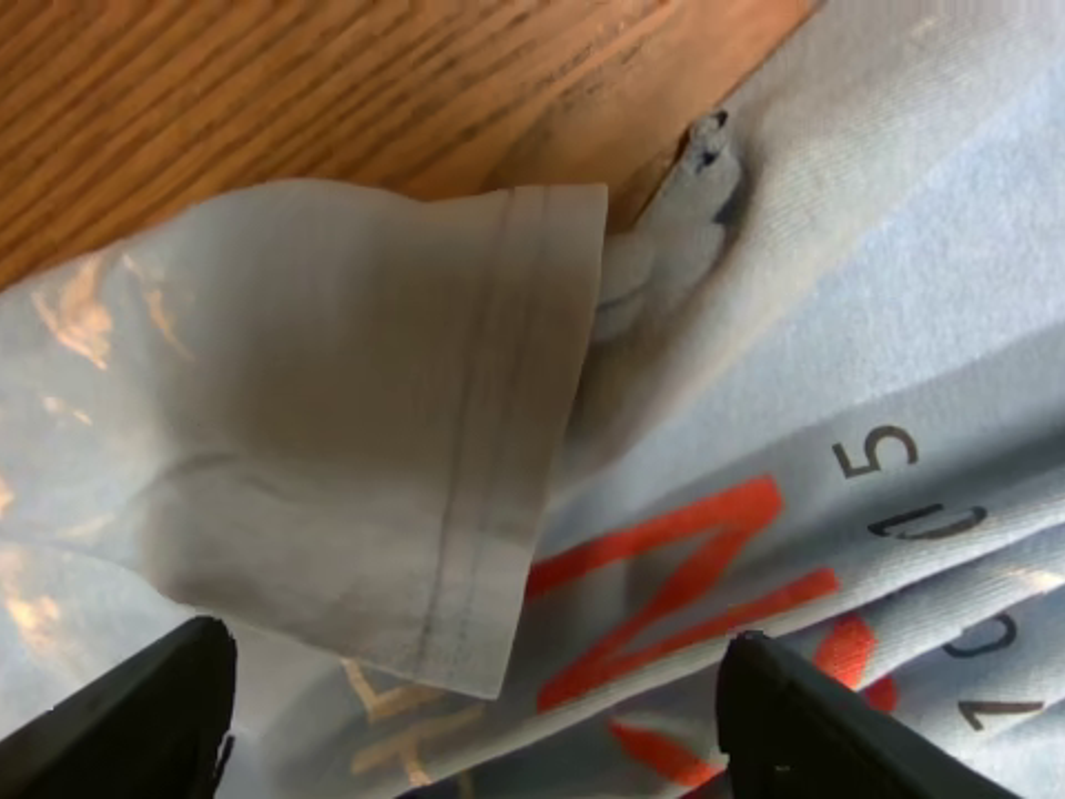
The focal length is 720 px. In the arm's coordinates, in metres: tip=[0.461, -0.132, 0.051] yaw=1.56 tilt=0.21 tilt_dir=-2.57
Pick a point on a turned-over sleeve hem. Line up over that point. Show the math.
Turned-over sleeve hem: pixel (469, 442)
Spot straight below the gripper: (503, 532)
Error right in the image ≈ -0.006 m
Error up in the image ≈ 0.017 m
Image right, in the arm's axes = (cos(yaw), sin(yaw)) = (cos(1.56), sin(1.56)) = (0.011, 1.000)
Image up, in the arm's axes = (-sin(yaw), cos(yaw)) = (-1.000, 0.011)
Move = error right · image right + error up · image up = -0.006 · (0.011, 1.000) + 0.017 · (-1.000, 0.011) = (-0.017, -0.006) m
Target = tip + move = (0.461, -0.132) + (-0.017, -0.006) = (0.444, -0.138) m
Distance to move = √((-0.017)² + (-0.006)²) = 0.018 m
Lined up before the move (within 0.02 m)? 0.018 < 0.02, so yes
